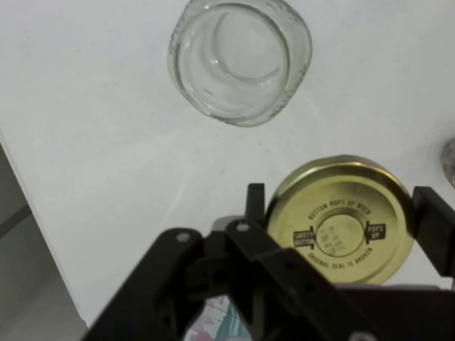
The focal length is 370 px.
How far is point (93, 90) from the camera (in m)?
0.37
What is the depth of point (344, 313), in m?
0.08
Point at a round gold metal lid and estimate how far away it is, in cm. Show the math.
Position in the image: (338, 211)
Opposite edges: (288, 176), (405, 259)
Size in pixels = √((405 - 288)² + (259 - 176)²) = 143 px
Actual size ≈ 6.2 cm
Distance from the camera = focal length · actual size / size in pixels = 370 · 6.2 / 143 = 16.0 cm
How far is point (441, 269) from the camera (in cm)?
13.7
